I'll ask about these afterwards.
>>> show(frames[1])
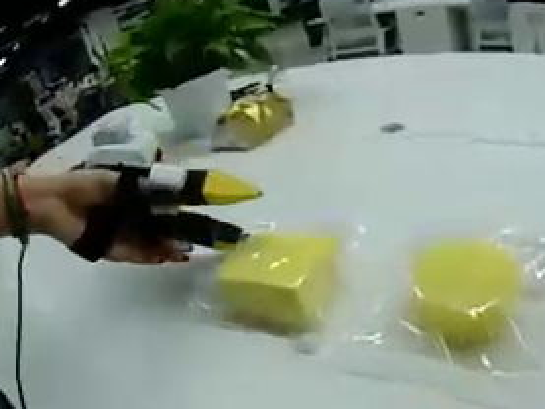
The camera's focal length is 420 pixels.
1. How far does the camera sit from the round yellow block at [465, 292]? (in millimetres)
249 mm
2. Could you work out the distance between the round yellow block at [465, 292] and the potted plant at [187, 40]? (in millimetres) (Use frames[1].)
743 mm
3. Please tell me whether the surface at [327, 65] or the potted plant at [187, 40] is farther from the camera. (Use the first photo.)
the surface at [327, 65]
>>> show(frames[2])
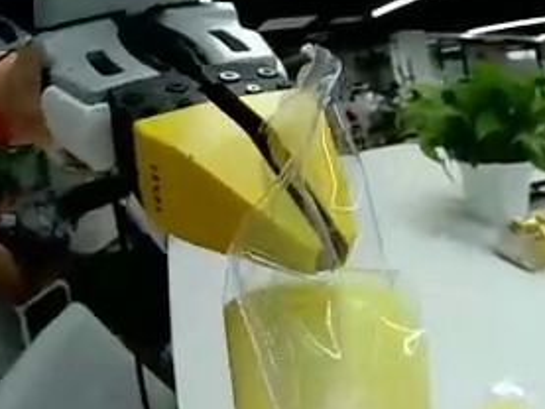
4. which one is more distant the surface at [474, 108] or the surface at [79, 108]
the surface at [474, 108]
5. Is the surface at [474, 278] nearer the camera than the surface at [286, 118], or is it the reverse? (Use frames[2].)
the surface at [286, 118]
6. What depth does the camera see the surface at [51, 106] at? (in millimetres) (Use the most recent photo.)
111 mm
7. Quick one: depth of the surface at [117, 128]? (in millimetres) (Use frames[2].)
101 mm
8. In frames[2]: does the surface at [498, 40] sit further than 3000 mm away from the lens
yes
